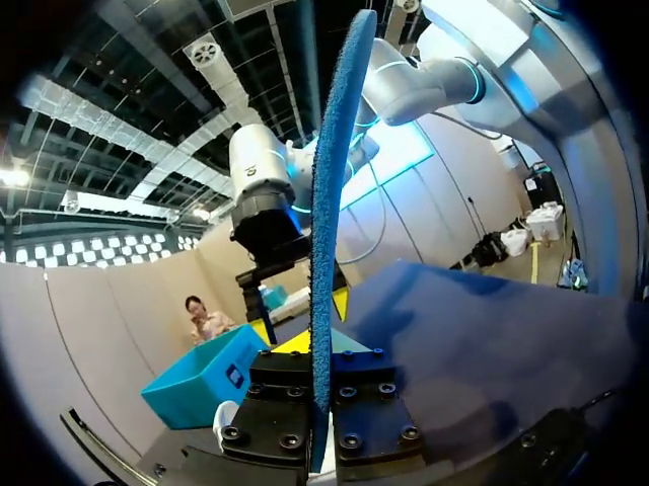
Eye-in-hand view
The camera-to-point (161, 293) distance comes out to 1.8 m.
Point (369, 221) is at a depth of 2.1 m.
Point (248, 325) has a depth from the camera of 0.7 m.
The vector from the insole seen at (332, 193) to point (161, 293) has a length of 2.6 m.
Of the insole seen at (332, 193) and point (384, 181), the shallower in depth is the insole seen at (332, 193).
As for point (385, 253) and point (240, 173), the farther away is point (385, 253).
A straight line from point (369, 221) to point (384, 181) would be 0.6 m long.
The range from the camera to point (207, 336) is 1.6 m.
